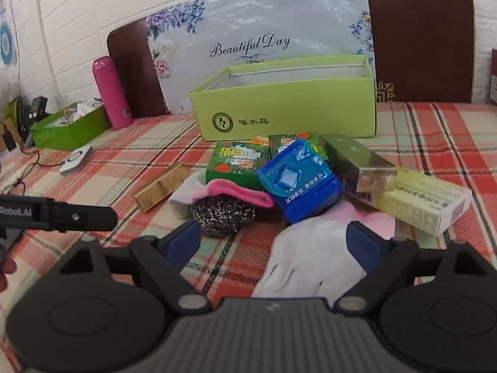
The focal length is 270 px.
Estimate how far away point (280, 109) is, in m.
0.39
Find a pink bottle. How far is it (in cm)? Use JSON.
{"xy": [111, 90], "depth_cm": 59.4}
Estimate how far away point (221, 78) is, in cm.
50.9
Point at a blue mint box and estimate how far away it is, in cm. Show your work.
Location: (299, 180)
Opposite edges: (279, 153), (320, 211)
Apparent span = √((320 − 279)² + (211 − 153)²) = 71 px
Real span ≈ 6.1 cm
Depth = focal length × real span ÷ apparent span = 270 × 6.1 ÷ 71 = 23.2 cm
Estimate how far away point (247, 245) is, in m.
0.25
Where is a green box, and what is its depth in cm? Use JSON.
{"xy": [319, 95], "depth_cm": 35.9}
